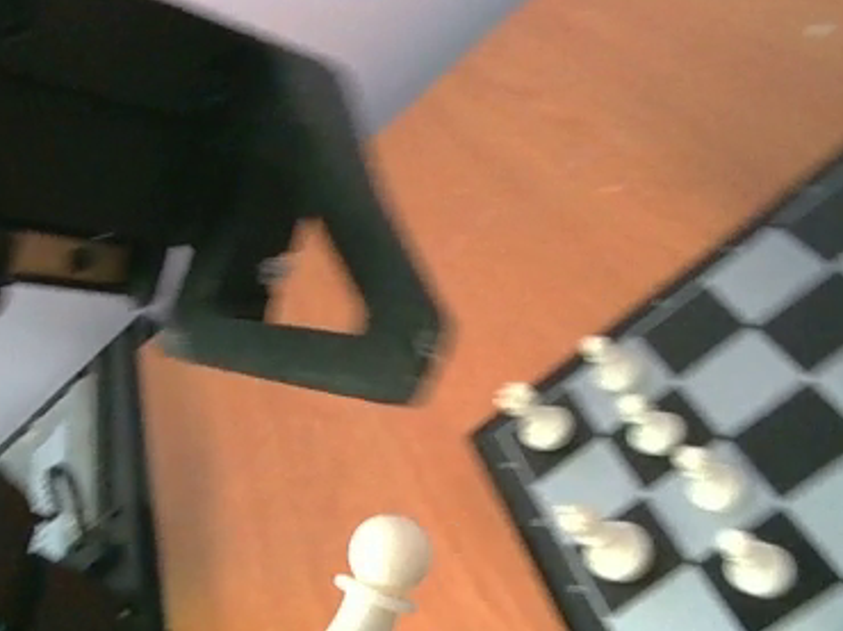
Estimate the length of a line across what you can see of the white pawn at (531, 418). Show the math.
Real size ≈ 3.3 cm
Edge pixels: (494, 395), (568, 441)
Apparent size = sqrt((568 - 494)^2 + (441 - 395)^2) = 87 px
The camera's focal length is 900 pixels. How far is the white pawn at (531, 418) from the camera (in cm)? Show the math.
Distance from the camera = focal length * real size / apparent size = 900 * 3.3 / 87 = 34.1 cm
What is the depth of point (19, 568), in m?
0.416
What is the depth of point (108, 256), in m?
0.180
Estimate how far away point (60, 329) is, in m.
0.724
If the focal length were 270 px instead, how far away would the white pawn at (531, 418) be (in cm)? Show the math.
Distance from the camera = focal length * real size / apparent size = 270 * 3.3 / 87 = 10.2 cm
